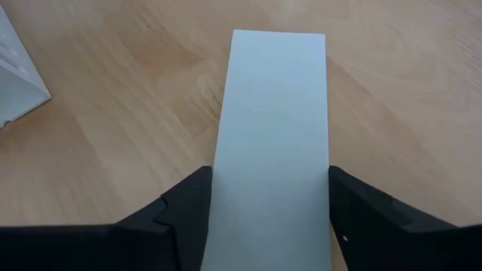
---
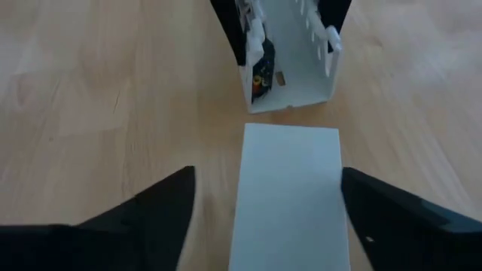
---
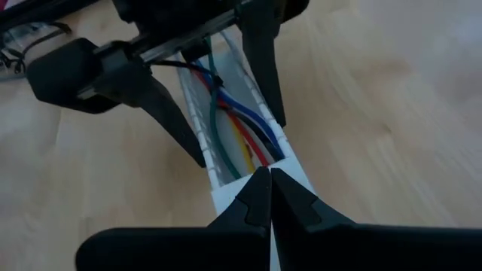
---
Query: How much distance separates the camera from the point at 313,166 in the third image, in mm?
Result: 183 mm
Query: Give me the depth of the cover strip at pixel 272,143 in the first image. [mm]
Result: 110 mm
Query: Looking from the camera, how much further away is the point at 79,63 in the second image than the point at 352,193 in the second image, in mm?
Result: 96 mm
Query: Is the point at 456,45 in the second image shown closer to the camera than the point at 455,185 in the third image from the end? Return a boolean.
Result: False
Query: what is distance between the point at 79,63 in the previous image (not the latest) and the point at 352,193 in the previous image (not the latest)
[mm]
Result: 207 mm
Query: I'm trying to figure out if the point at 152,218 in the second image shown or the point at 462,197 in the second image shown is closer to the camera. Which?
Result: The point at 152,218 in the second image shown
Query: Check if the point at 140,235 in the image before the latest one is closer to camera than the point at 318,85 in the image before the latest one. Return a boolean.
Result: True
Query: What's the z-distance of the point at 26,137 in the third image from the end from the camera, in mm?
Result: 117 mm
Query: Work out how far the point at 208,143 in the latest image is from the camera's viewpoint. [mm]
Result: 155 mm
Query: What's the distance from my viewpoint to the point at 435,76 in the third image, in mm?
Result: 190 mm
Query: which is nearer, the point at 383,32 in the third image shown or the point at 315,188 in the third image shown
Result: The point at 315,188 in the third image shown
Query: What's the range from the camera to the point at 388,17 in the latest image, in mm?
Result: 231 mm
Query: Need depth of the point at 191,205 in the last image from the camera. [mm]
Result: 195 mm
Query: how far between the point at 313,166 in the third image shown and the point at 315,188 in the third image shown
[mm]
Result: 17 mm
